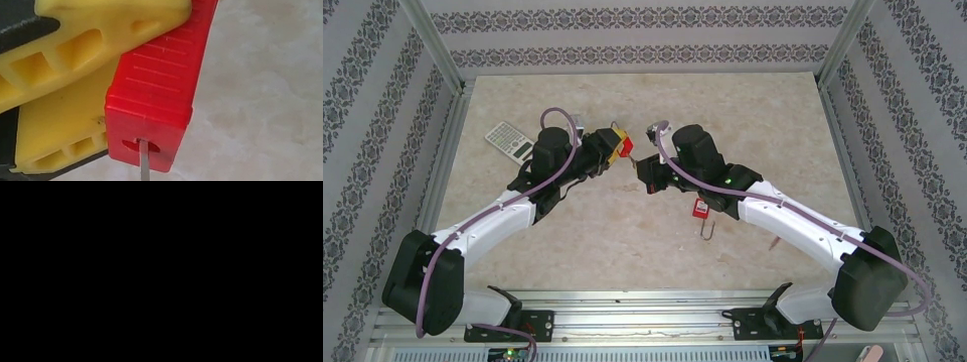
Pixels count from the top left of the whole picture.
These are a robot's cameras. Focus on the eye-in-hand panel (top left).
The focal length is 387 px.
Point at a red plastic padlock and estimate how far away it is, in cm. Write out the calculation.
Location: (157, 104)
Endpoints: (121, 58), (198, 78)
Apparent size = √((198 - 121)² + (78 - 58)²) = 80 px
True size ≈ 2.0 cm
Depth = focal length · true size / apparent size = 387 · 2.0 / 80 = 9.7 cm
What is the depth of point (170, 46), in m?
0.10
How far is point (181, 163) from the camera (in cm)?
34.8
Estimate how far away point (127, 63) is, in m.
0.10
